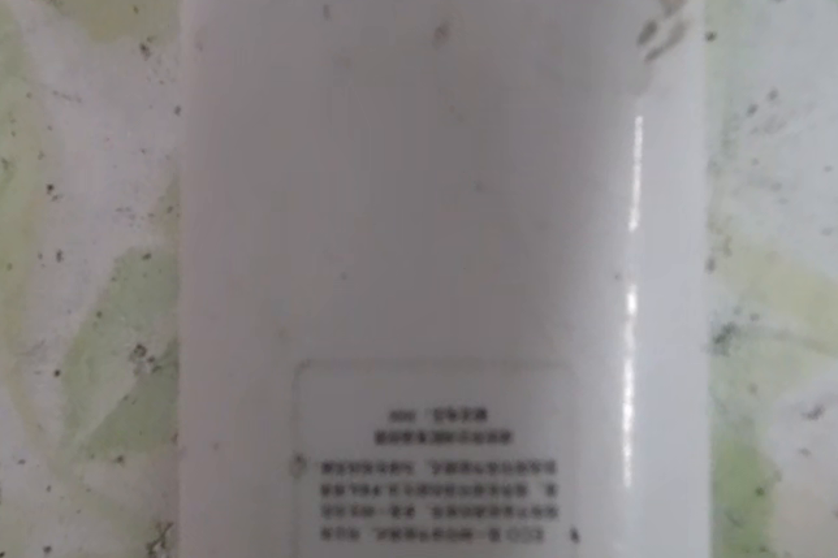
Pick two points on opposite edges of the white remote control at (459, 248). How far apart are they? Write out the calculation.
Physical span ≈ 5.3 cm
Opposite edges: (183, 233), (705, 262)
Apparent span = sqrt((705 - 183)^2 + (262 - 233)^2) = 523 px
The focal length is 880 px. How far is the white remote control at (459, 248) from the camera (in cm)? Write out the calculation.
Depth = focal length * physical span / apparent span = 880 * 5.3 / 523 = 8.9 cm
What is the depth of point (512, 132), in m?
0.086
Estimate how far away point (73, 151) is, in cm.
13.6
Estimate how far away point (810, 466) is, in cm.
9.5
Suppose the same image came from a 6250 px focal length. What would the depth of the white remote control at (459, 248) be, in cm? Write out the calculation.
Depth = focal length * physical span / apparent span = 6250 * 5.3 / 523 = 63.3 cm
